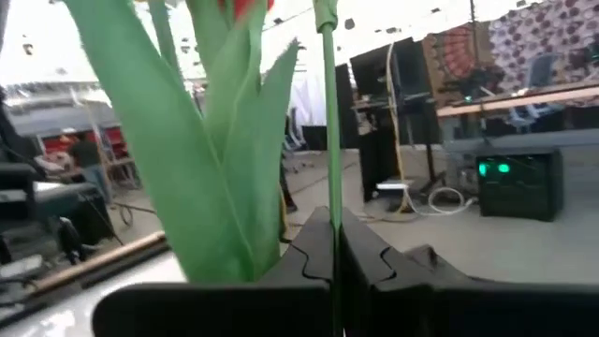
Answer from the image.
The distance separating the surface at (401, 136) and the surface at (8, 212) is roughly 3.04 m.
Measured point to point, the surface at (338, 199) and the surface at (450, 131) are 3.00 m apart.
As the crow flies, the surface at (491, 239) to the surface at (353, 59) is 2.23 m.
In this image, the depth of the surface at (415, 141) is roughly 3.02 m.
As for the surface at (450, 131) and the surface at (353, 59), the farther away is the surface at (353, 59).
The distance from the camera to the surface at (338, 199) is 0.10 m.
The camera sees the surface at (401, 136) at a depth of 3.03 m.
